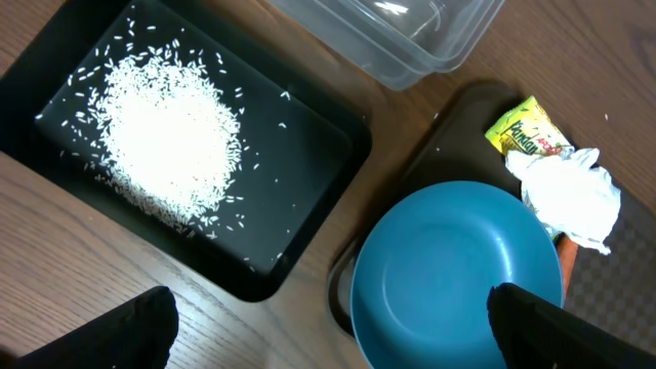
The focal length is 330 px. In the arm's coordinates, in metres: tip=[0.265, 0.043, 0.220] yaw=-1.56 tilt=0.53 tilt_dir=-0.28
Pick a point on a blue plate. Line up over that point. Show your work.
Blue plate: pixel (458, 241)
Spot straight below the gripper: (289, 230)
Offset right in the picture: about 0.172 m
Offset up in the picture: about -0.012 m
Picture right, in the arm's axes = (cos(yaw), sin(yaw)) = (cos(-1.56), sin(-1.56)) = (0.011, -1.000)
Picture up, in the arm's axes = (-sin(yaw), cos(yaw)) = (1.000, 0.011)
Move = offset right * picture right + offset up * picture up = 0.172 * (0.011, -1.000) + (-0.012) * (1.000, 0.011) = (-0.010, -0.172) m
Goal = tip + move = (0.265, 0.043) + (-0.010, -0.172) = (0.255, -0.129) m
Length of the move = sqrt((-0.010)^2 + (-0.172)^2) = 0.172 m
Lined up before moving (within 0.02 m)? 0.172 >= 0.02, so no
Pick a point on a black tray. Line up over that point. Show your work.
Black tray: pixel (309, 155)
Spot straight below the gripper: (289, 230)
Offset right in the picture: about 0.018 m
Offset up in the picture: about 0.073 m
Picture right, in the arm's axes = (cos(yaw), sin(yaw)) = (cos(-1.56), sin(-1.56)) = (0.011, -1.000)
Picture up, in the arm's axes = (-sin(yaw), cos(yaw)) = (1.000, 0.011)
Move = offset right * picture right + offset up * picture up = 0.018 * (0.011, -1.000) + 0.073 * (1.000, 0.011) = (0.073, -0.017) m
Goal = tip + move = (0.265, 0.043) + (0.073, -0.017) = (0.338, 0.026) m
Length of the move = sqrt(0.073^2 + (-0.017)^2) = 0.075 m
Lined up before moving (within 0.02 m)? 0.075 >= 0.02, so no
